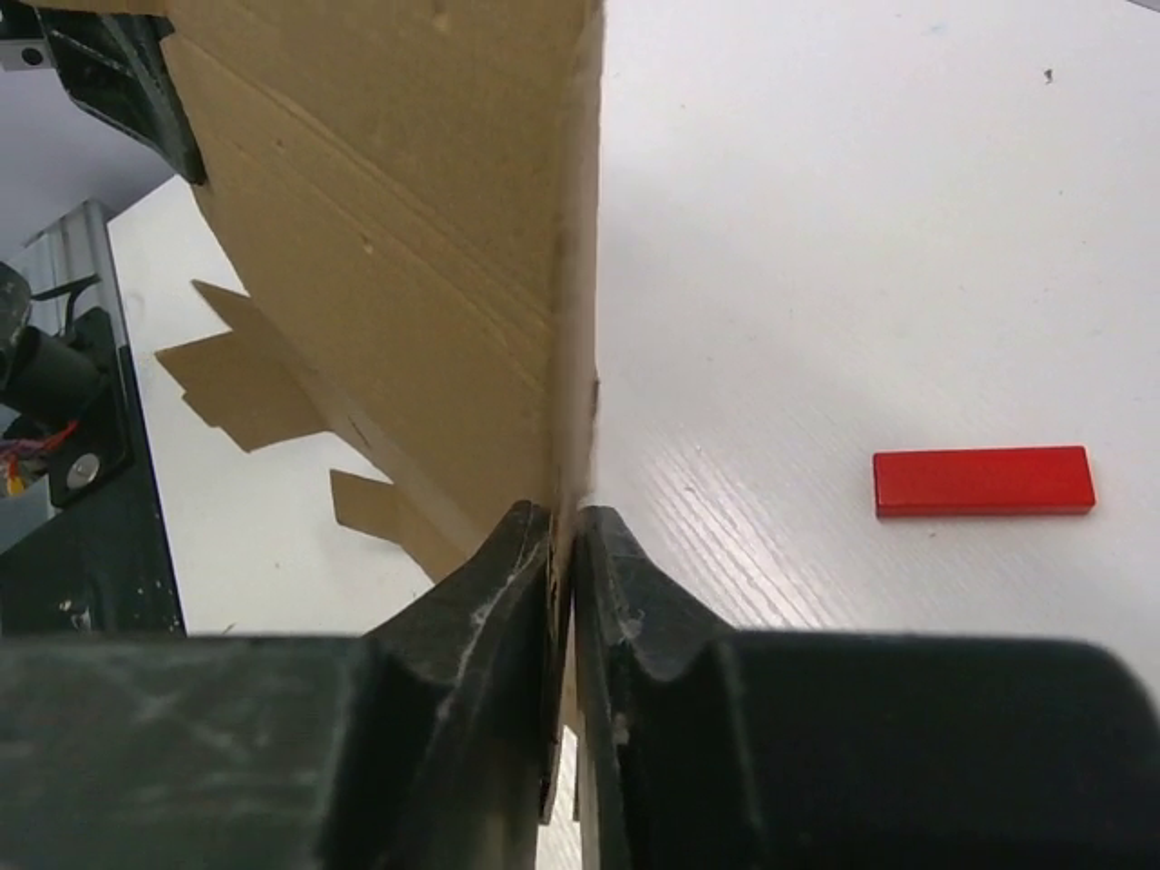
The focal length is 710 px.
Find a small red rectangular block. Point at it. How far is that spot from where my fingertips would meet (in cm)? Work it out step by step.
Where the fingertips would meet: pixel (563, 519), depth ≈ 14.9 cm
Small red rectangular block: pixel (1012, 481), depth ≈ 31.3 cm
Forward = object depth - fingertip depth = 31.3 - 14.9 = 16.4 cm
Right of the fingertips ≈ 19.6 cm
Down from the fingertips ≈ 0.4 cm
Distance = sqrt(forward^2 + right^2 + down^2) = sqrt(16.4^2 + 19.6^2 + 0.4^2) = 25.6 cm
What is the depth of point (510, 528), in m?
0.122
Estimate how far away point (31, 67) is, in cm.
25.0
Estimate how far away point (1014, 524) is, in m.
0.315
